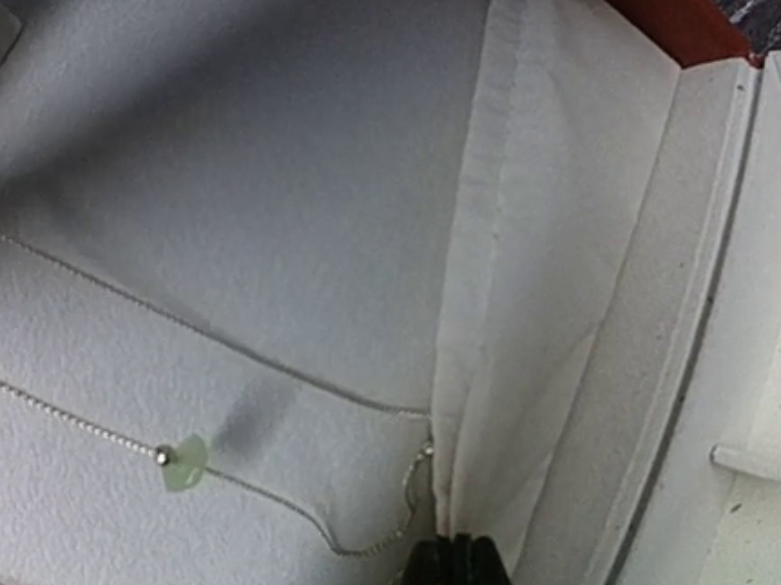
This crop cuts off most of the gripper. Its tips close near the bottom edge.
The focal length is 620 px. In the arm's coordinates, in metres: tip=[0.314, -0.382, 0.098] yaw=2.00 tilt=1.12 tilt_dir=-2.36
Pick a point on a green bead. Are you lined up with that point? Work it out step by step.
Green bead: at (185, 468)
Spot straight below the gripper: (527, 566)
Gap right in the picture: about -0.020 m
Gap up in the picture: about 0.010 m
Picture right, in the arm's axes = (cos(yaw), sin(yaw)) = (cos(2.00), sin(2.00)) = (-0.416, 0.909)
Picture up, in the arm's axes = (-sin(yaw), cos(yaw)) = (-0.909, -0.416)
Move = gap right * picture right + gap up * picture up = -0.020 * (-0.416, 0.909) + 0.010 * (-0.909, -0.416) = (-0.001, -0.022) m
New position = tip + move = (0.314, -0.382) + (-0.001, -0.022) = (0.313, -0.404) m
Distance to move = sqrt((-0.001)^2 + (-0.022)^2) = 0.022 m
Lined up (within 0.02 m)? 0.022 >= 0.02, so no
